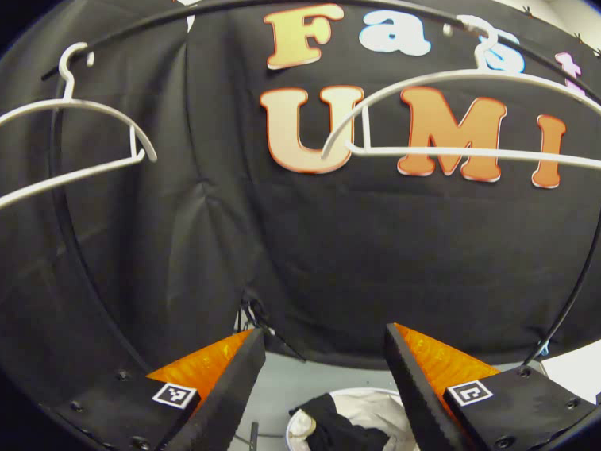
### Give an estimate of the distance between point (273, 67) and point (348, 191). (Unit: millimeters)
about 562 millimetres

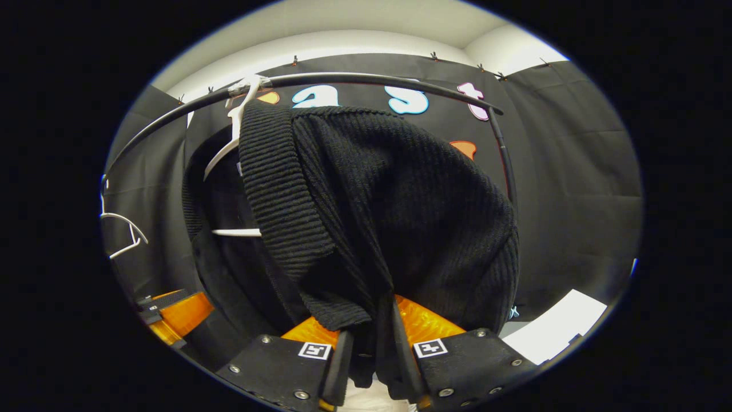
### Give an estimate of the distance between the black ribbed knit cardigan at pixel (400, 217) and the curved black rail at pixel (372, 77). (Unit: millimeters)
about 210 millimetres

